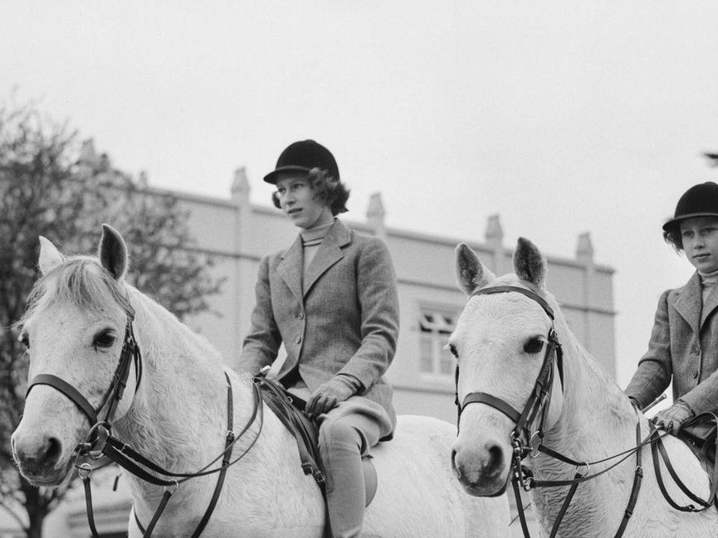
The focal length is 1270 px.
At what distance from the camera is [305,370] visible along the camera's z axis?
260 inches

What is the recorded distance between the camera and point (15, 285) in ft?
86.1

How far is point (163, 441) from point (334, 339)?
145 cm

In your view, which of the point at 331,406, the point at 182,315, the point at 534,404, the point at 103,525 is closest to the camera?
the point at 534,404

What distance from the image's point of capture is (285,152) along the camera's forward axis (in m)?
6.78

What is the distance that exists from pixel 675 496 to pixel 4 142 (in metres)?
24.9

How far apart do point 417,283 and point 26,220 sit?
64.9 ft

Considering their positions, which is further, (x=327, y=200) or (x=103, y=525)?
(x=103, y=525)

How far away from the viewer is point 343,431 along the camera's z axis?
5.99 metres

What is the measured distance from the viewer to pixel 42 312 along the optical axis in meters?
5.08

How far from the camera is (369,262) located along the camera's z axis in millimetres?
6670

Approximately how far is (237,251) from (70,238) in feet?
45.4

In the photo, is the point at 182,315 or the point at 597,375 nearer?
the point at 597,375

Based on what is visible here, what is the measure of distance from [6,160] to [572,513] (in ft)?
80.5

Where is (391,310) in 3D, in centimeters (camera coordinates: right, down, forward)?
(17, 22, 666)

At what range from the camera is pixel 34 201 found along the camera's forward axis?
26914 mm

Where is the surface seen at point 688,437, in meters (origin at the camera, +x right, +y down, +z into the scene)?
(1.46, 0.75, 5.58)

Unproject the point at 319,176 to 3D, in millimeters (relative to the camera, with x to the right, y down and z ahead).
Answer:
(-206, -491, 6737)

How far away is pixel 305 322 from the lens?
264 inches

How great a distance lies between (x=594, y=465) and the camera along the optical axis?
506 cm

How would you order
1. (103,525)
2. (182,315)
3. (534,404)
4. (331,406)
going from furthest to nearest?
(103,525), (182,315), (331,406), (534,404)

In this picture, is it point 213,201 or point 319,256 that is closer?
point 319,256

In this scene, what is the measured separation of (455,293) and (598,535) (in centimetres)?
4067
